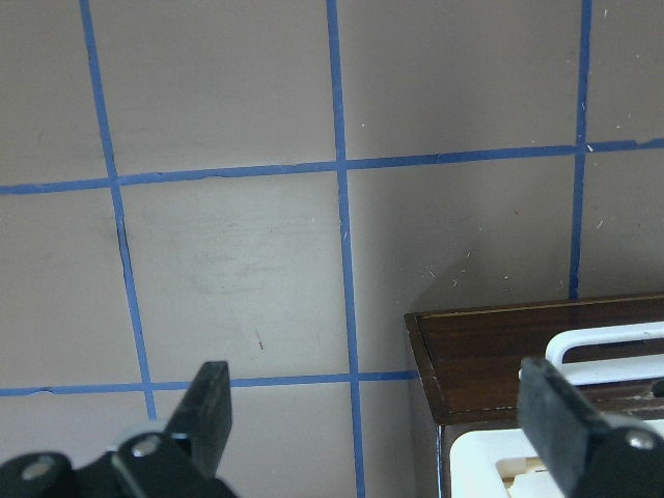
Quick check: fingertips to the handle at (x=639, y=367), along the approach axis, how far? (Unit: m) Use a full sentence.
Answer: The along-axis distance from the fingertips to the handle at (x=639, y=367) works out to 0.200 m.
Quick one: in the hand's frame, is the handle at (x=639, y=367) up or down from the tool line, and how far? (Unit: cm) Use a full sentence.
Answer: For the arm to point straight at the handle at (x=639, y=367), its up/down shift in gripper coordinates is 9.5 cm down.
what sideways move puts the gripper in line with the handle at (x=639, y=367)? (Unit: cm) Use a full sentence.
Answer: The lateral shift required before the jaws line up with the handle at (x=639, y=367) is 21.3 cm to the right.
